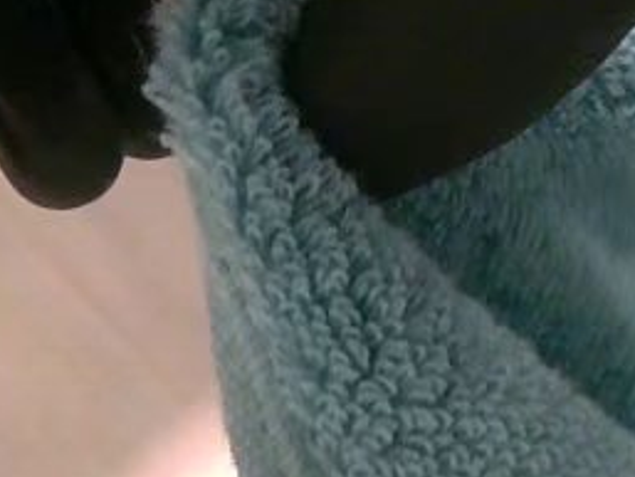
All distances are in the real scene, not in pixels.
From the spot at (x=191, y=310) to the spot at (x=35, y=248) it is 0.115 meters.
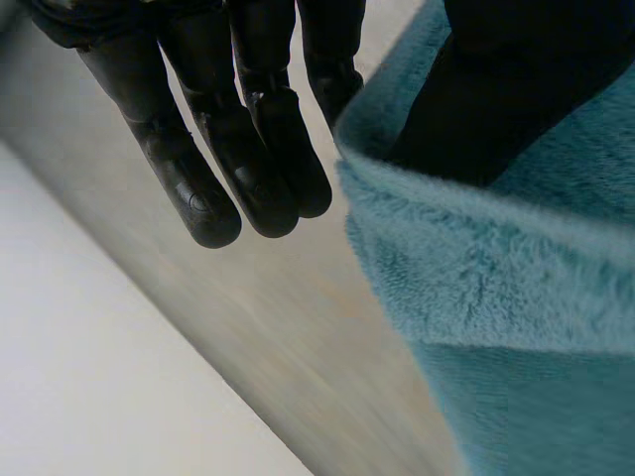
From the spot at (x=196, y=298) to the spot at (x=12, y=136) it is 0.722 meters.
